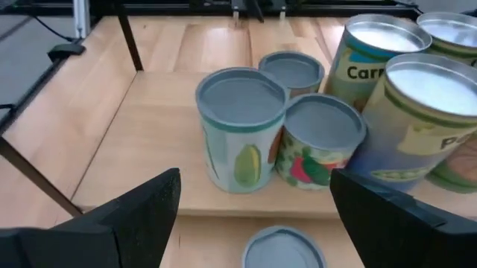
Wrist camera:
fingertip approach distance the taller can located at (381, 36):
12.4 cm
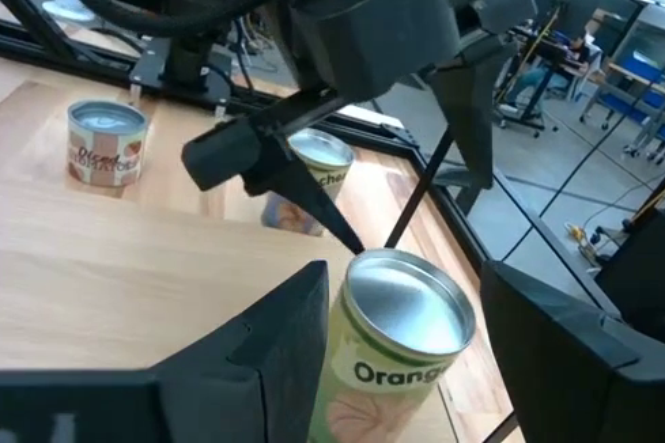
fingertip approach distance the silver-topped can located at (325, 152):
30.8 cm
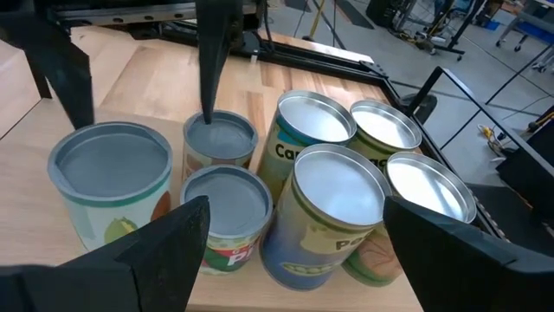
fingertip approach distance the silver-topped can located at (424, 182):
9.3 cm
